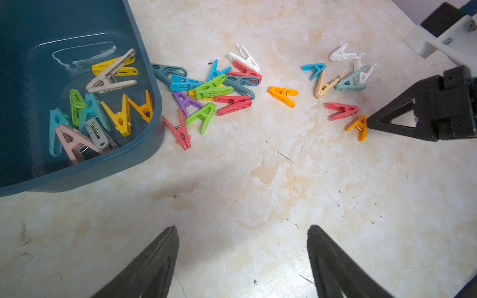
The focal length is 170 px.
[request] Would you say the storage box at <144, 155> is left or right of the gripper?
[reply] Confirmed: left.
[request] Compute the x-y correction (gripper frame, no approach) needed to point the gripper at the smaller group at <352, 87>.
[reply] Move 20cm to the right and 4cm up.
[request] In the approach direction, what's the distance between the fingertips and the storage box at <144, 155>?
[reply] Estimated 10cm.
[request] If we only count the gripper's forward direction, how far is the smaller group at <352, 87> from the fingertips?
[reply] Around 25cm to go.
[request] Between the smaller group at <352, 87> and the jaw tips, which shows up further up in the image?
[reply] In the image, the smaller group at <352, 87> appears further up.
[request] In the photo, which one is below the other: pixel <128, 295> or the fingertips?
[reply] Pixel <128, 295> appears below the fingertips in the photo.
